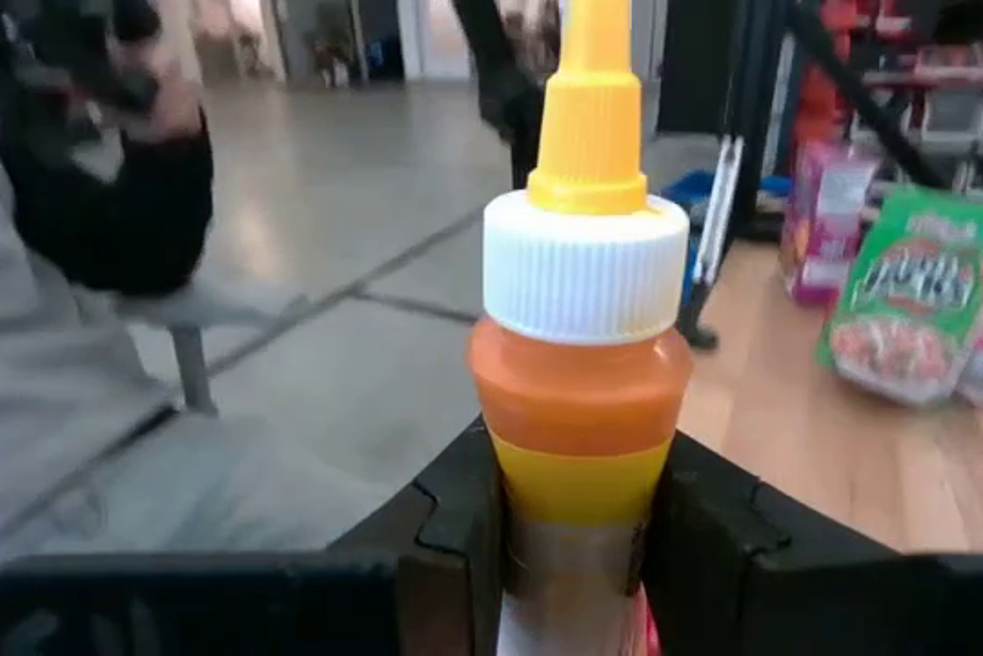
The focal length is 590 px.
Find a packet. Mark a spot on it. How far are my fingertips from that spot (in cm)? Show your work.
Where the fingertips would meet: pixel (560, 432), depth ~ 10.9 cm
Packet: pixel (943, 252), depth ~ 35.4 cm
Forward = object depth - fingertip depth = 35.4 - 10.9 = 24.5 cm
Right of the fingertips ~ 25.6 cm
Down from the fingertips ~ -6.7 cm
Straight-line distance = sqrt(forward**2 + right**2 + down**2) = sqrt(24.5**2 + 25.6**2 + (-6.7)**2) = 36.1 cm
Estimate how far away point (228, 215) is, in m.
3.667
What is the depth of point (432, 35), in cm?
589.1
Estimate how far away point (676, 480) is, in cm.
7.6
